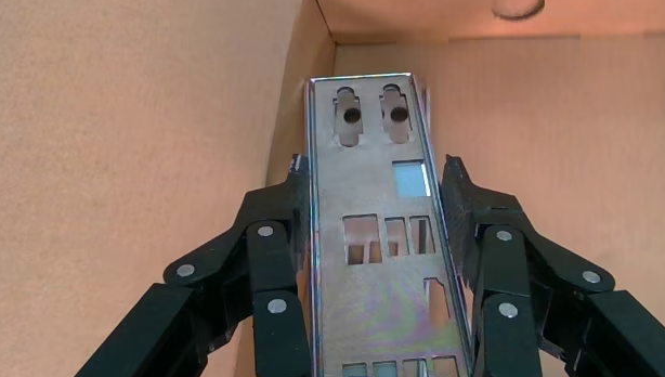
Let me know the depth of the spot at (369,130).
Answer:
18.3 centimetres.
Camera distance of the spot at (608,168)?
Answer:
21.0 centimetres.
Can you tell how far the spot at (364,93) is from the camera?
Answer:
19.2 centimetres.
